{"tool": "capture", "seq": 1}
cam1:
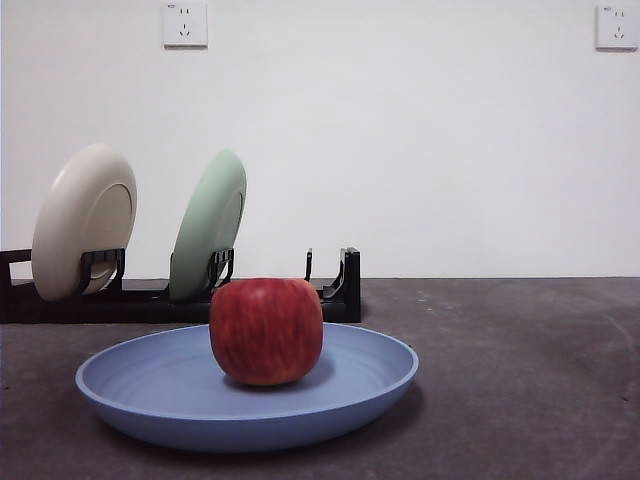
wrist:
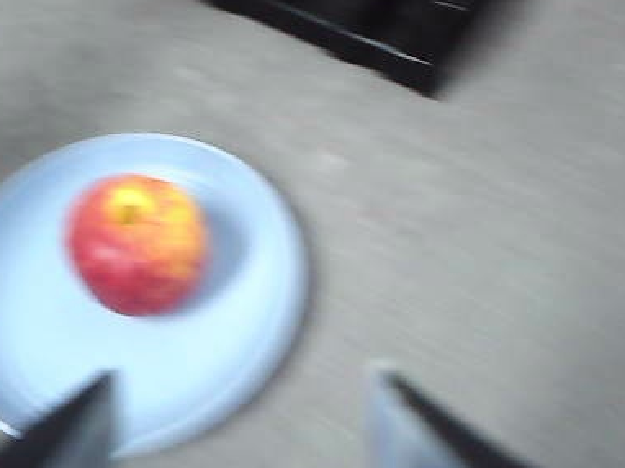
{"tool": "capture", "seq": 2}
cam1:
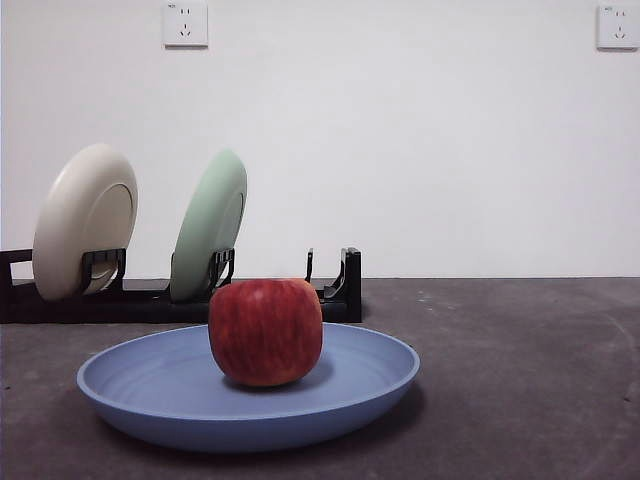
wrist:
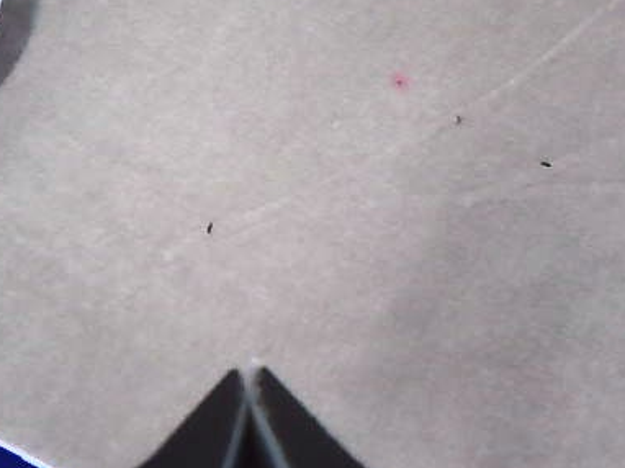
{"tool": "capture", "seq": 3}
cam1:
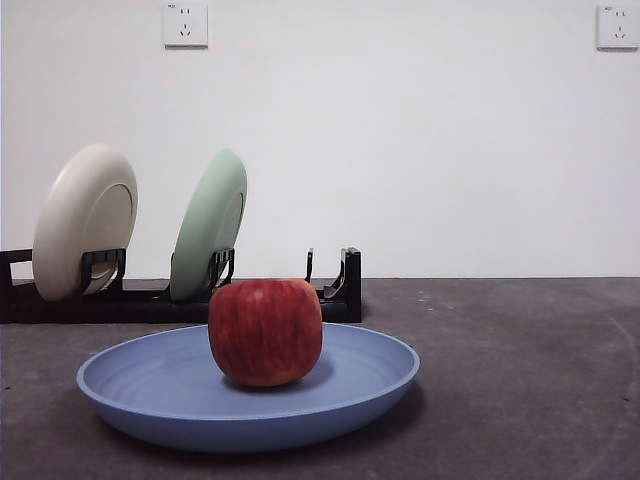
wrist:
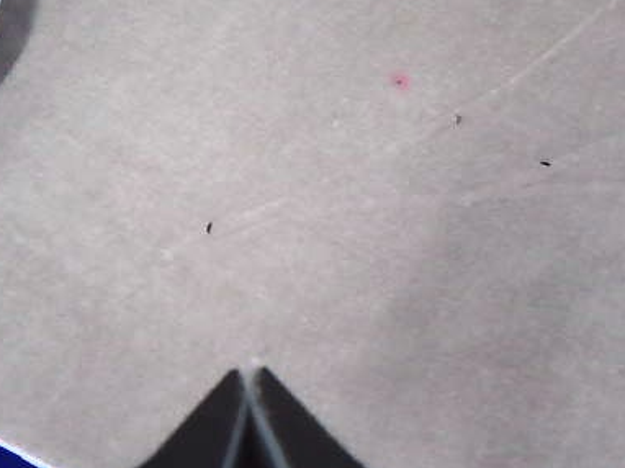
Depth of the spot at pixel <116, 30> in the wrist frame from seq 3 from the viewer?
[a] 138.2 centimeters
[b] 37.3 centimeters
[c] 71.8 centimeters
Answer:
b
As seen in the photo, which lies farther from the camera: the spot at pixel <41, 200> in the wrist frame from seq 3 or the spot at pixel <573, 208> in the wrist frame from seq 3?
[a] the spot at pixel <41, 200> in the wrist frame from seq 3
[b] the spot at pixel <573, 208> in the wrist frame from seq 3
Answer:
b
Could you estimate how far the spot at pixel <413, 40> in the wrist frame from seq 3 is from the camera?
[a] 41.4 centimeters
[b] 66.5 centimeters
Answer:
a
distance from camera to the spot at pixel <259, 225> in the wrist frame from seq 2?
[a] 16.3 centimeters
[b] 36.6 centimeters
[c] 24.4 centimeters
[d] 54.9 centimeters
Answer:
b
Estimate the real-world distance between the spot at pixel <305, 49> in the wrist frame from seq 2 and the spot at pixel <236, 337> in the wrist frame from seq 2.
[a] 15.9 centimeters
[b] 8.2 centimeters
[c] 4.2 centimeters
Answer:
a
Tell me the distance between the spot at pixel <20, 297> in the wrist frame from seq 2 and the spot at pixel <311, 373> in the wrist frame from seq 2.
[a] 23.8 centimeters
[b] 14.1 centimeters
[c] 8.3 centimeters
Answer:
b
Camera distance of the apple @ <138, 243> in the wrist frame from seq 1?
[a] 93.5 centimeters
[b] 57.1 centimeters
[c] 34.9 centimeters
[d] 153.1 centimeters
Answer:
c
